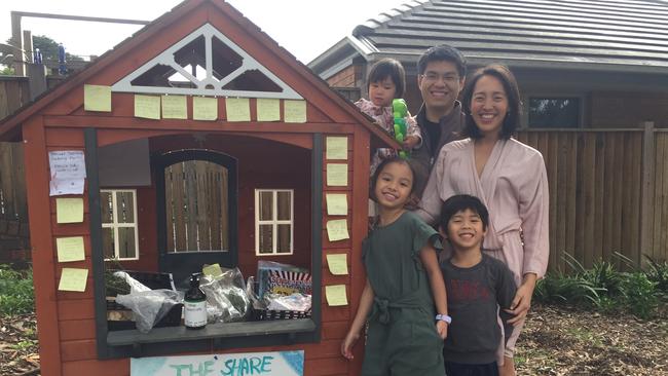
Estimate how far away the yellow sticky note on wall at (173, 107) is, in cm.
204.9
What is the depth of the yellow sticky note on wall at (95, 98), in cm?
195.5
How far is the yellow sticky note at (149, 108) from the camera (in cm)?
201.6
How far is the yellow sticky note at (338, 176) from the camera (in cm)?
227.5
